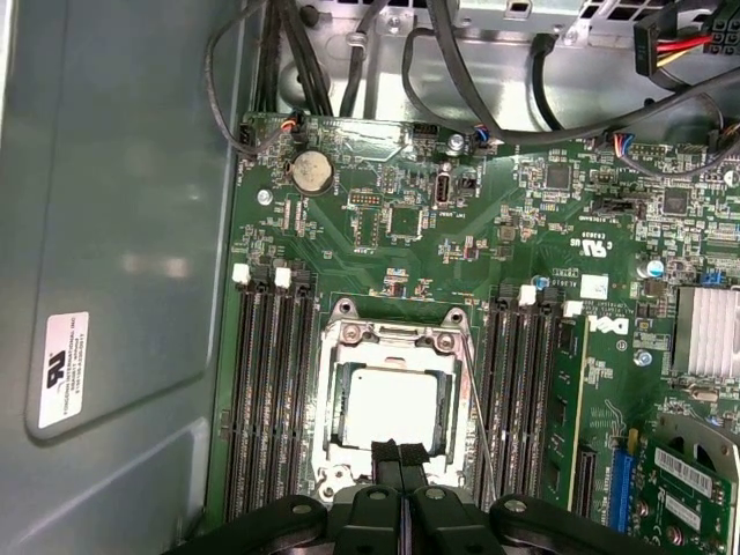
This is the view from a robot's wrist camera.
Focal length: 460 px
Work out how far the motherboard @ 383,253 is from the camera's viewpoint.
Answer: 23.1 cm.
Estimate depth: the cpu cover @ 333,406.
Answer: 22.8 cm.
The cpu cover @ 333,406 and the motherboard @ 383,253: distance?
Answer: 8.0 cm.
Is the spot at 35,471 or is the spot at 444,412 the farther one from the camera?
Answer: The spot at 444,412.
